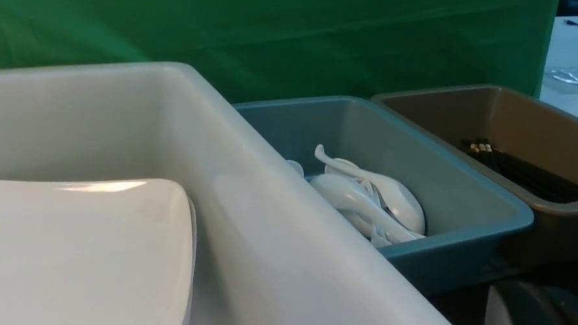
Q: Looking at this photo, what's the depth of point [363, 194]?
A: Approximately 55.1 cm.
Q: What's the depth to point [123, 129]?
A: Somewhere near 56.0 cm.
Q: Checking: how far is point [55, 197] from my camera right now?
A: I'd say 51.1 cm.
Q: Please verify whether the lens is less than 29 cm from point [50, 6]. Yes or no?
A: No.
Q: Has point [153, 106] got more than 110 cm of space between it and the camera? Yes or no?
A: No.
